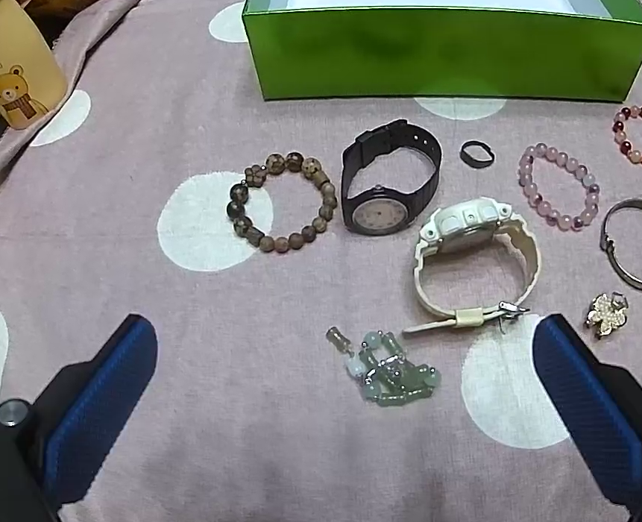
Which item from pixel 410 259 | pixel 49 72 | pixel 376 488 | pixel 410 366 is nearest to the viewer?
pixel 376 488

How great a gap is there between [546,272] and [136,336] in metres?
0.208

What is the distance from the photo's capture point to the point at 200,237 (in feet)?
0.857

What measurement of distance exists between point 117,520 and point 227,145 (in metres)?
0.238

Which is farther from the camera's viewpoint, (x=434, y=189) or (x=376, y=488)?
(x=434, y=189)

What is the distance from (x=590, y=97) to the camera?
276 millimetres

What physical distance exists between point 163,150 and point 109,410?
24.2 cm

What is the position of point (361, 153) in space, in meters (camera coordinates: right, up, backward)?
(0.024, 0.063, -0.263)

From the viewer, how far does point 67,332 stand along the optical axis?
239mm

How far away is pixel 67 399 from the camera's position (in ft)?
0.255

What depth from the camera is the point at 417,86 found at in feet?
0.937

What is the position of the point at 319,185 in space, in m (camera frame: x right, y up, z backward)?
(-0.001, 0.044, -0.267)

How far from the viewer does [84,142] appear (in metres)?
0.309

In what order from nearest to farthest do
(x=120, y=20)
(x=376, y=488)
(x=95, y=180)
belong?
(x=376, y=488) → (x=95, y=180) → (x=120, y=20)

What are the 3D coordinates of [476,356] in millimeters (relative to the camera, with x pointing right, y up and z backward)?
(75, -49, -214)

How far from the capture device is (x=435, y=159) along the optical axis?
0.262m

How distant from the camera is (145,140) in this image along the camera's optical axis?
303 mm

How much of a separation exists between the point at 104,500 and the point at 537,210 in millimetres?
286

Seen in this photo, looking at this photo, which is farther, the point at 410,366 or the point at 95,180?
the point at 95,180

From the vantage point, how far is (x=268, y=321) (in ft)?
0.768

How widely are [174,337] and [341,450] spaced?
0.103 metres

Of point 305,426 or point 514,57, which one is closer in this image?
point 305,426

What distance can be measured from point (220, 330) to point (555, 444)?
17.8cm
